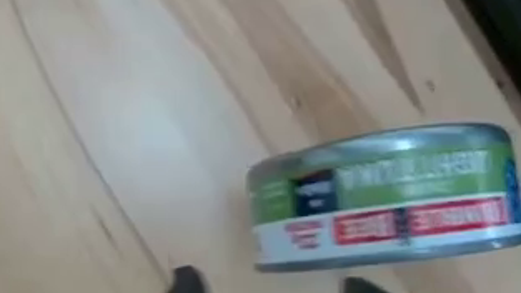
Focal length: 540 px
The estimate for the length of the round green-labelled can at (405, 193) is 3 in.
